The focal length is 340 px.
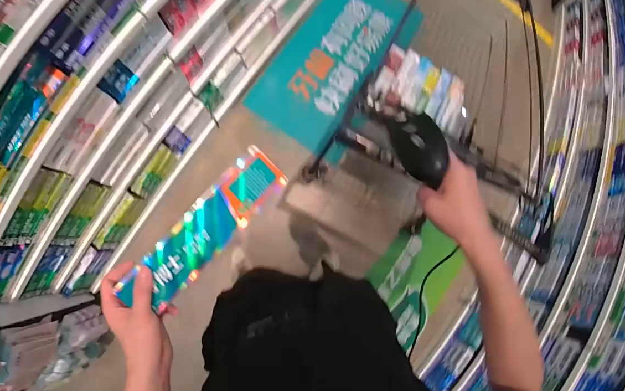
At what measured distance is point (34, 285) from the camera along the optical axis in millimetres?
815

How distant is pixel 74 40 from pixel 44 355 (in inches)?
35.99

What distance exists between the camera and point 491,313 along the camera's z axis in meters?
0.340

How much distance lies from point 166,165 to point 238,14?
626mm

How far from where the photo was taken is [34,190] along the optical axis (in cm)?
61.0

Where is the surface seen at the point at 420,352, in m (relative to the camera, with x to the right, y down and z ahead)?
(0.506, 0.669, 1.329)

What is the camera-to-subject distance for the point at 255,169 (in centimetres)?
37.4

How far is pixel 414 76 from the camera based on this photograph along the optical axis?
0.991 m

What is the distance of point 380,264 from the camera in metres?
1.458

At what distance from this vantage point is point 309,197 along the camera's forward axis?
4.776 ft

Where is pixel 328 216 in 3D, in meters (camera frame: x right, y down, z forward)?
(0.071, 0.089, 1.463)

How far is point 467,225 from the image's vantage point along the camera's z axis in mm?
356

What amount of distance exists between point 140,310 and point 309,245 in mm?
1144

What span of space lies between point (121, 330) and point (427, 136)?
408 millimetres

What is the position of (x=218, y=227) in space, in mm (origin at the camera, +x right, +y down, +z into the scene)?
(-103, 36, 364)

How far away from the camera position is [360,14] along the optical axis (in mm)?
1604

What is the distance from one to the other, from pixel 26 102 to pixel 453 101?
1.153 metres

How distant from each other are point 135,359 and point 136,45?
0.698 meters

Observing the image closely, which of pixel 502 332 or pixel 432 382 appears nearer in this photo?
pixel 502 332
